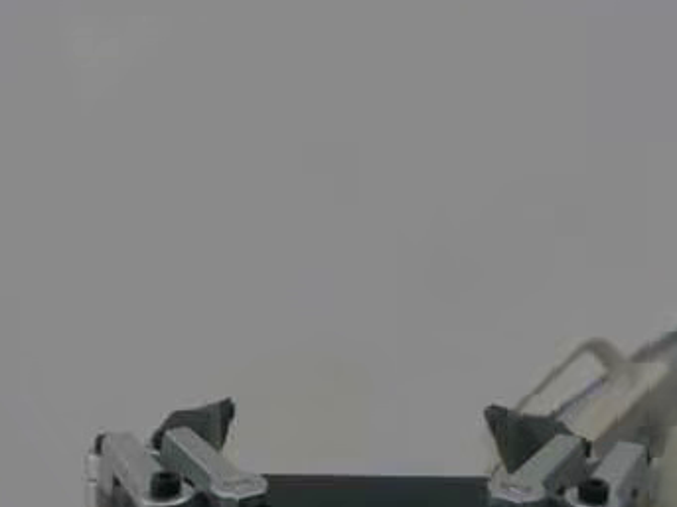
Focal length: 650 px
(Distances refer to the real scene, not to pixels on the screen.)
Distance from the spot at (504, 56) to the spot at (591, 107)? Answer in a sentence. Going straight from the spot at (591, 107) to the spot at (504, 56) covers 11.4 cm.
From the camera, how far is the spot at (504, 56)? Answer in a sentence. Measured from the camera, the spot at (504, 56) is 74.5 cm away.
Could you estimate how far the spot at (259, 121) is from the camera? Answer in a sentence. The spot at (259, 121) appears at a camera distance of 73.6 cm.
